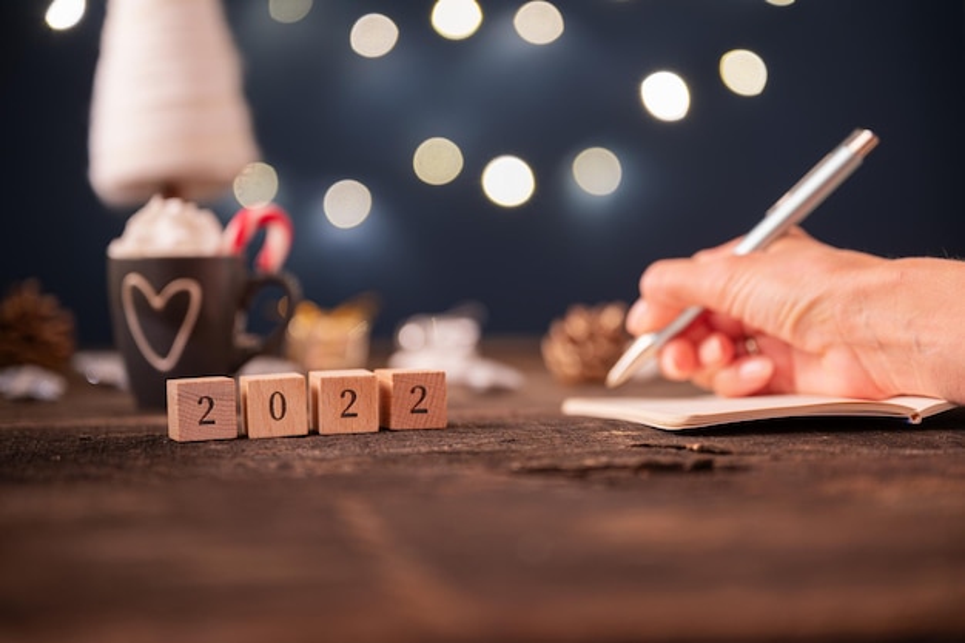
Report the depth value at the notepad at (745, 407).
About 22.0 inches.
Roughly how long would you say the silver pen at (760, 241) is?
About 5.6 inches.
What's the biggest dimension of the notepad at (745, 407)?
About 5.3 inches.
Depth comparison between the silver pen at (760, 241) and the pine cone at (586, 343): which is farther?
The pine cone.
